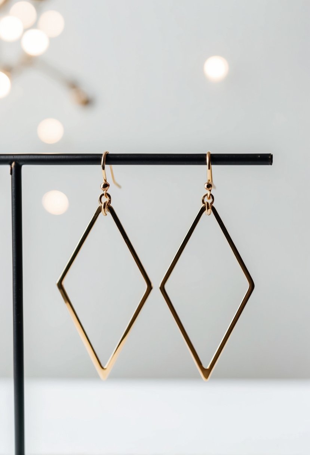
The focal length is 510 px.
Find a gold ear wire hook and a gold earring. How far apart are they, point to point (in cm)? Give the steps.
Gold ear wire hook: pixel (111, 170), depth ~ 14.9 cm
Gold earring: pixel (208, 211), depth ~ 14.5 cm
Difference across the image ~ 3.0 cm
Depth difference = 14.9 - 14.5 = 0.4 cm
Total distance = sqrt(difference across the image**2 + depth difference**2) = sqrt(3.0**2 + 0.4**2) = 3.0 cm
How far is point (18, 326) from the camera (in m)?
0.142
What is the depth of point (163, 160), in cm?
14.1
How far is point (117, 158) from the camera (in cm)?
14.2
